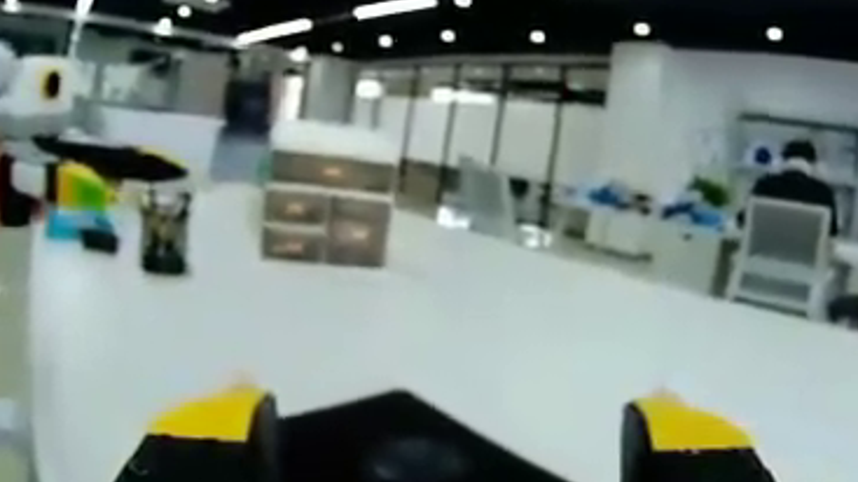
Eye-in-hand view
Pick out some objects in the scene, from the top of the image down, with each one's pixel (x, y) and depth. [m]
- green potted plant: [714, 193], 2.898 m
- white chair: [784, 263], 1.935 m

